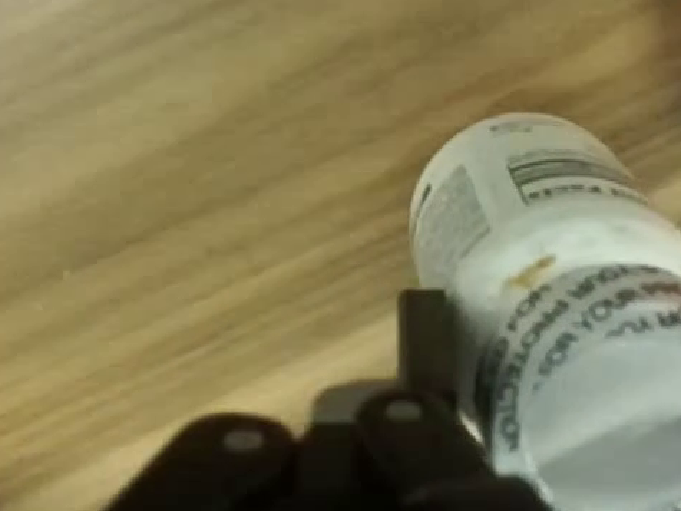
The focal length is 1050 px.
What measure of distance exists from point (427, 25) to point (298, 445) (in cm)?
12.1

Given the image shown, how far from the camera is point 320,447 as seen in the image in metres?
0.127

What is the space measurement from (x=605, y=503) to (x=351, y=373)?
4.45 inches

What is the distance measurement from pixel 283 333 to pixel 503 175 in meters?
0.087

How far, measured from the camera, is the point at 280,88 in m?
0.226

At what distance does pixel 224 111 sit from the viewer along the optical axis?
22.8cm

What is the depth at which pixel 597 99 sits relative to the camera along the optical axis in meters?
0.230

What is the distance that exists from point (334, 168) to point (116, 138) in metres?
0.048

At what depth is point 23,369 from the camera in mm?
253

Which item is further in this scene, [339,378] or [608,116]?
[339,378]

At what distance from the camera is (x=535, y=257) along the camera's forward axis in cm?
15.6

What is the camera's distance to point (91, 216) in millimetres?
237

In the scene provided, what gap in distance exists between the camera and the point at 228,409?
261 millimetres

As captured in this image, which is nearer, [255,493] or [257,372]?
[255,493]

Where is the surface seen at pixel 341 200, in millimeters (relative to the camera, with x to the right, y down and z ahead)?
(1, -13, 238)

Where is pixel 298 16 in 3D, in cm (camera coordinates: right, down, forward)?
(-0.9, -5.0, 21.9)

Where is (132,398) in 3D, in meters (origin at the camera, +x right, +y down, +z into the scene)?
(-0.050, 0.034, 0.258)

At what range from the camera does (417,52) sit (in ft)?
0.734

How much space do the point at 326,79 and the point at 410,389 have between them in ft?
0.364

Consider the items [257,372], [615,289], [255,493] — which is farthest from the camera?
[257,372]

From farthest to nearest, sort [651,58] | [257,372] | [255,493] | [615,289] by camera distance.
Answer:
[257,372], [651,58], [615,289], [255,493]

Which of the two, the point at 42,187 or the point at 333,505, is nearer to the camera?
the point at 333,505
